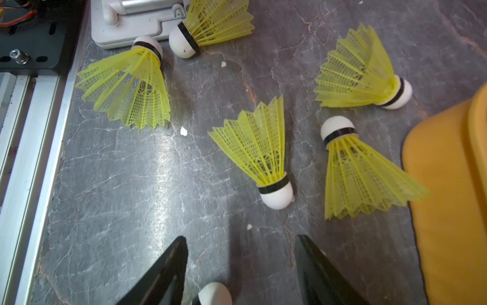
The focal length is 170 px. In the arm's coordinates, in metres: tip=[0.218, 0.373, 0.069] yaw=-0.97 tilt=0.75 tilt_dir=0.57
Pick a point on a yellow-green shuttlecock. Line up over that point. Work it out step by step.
Yellow-green shuttlecock: at (367, 184)
Spot straight below the gripper: (239, 231)
Offset right in the image ≈ 0.082 m
Offset up in the image ≈ 0.033 m
Image right, in the arm's axes = (cos(yaw), sin(yaw)) = (cos(-0.97), sin(-0.97)) = (0.565, -0.825)
Image up, in the arm's axes = (-sin(yaw), cos(yaw)) = (0.825, 0.565)
Move = offset right · image right + offset up · image up = 0.082 · (0.565, -0.825) + 0.033 · (0.825, 0.565) = (0.074, -0.049) m
Target = tip + move = (0.218, 0.373) + (0.074, -0.049) = (0.292, 0.324) m
Distance to move = √(0.074² + (-0.049)²) = 0.089 m
Already lined up (within 0.02 m)? 0.089 ≥ 0.02, so no
